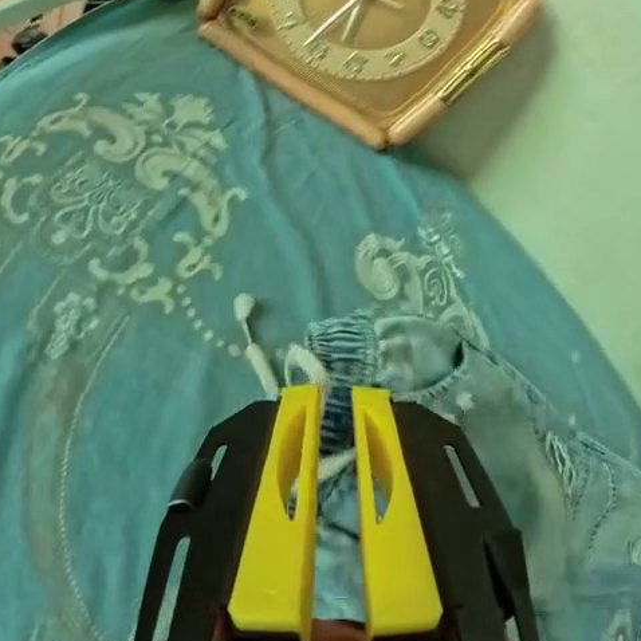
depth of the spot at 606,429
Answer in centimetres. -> around 69.1 cm
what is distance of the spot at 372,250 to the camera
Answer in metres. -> around 0.492 m
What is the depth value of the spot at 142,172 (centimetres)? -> around 37.5 cm
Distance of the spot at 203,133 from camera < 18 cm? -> no
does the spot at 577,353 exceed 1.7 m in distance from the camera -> no
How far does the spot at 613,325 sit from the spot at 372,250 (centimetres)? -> around 72.6 cm
